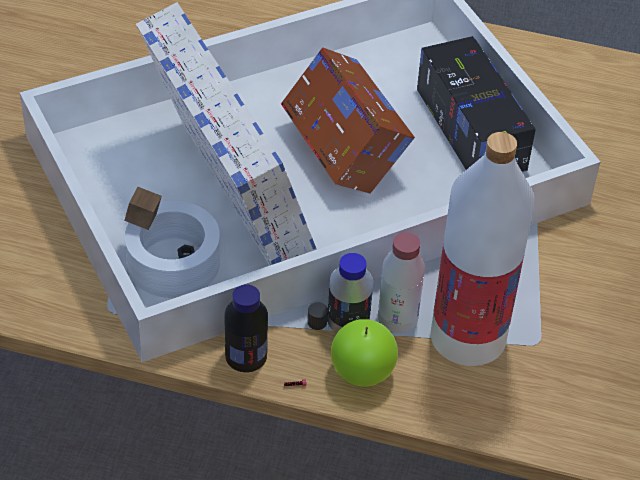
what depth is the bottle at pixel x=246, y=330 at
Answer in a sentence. I'd say 1.67 metres.
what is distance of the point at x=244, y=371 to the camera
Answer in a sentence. The point at x=244, y=371 sits about 1.72 metres away.
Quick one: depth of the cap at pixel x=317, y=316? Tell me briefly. Looks like 1.75 metres.
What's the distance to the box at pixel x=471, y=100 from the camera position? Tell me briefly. 1.93 metres or so.
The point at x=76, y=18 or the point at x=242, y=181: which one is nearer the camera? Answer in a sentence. Pretty sure it's the point at x=242, y=181.
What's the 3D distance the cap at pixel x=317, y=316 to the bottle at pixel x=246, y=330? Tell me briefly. 0.11 metres or so.
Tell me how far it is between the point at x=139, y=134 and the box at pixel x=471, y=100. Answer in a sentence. That's roughly 0.43 metres.
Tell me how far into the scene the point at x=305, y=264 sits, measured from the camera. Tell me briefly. 1.74 metres from the camera.
